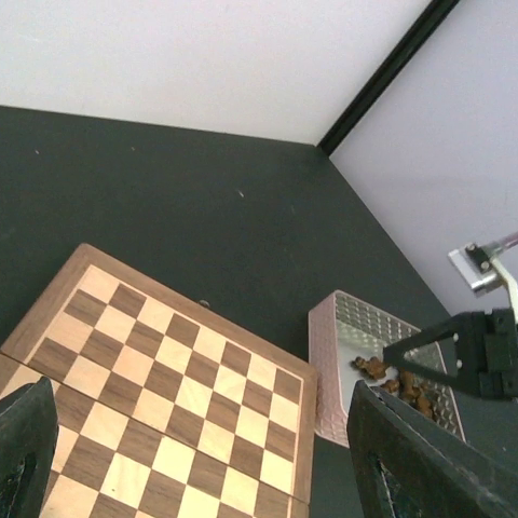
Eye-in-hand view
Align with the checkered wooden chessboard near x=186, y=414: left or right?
Left.
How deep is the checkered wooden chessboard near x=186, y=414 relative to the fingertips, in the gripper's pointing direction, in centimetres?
20 centimetres.
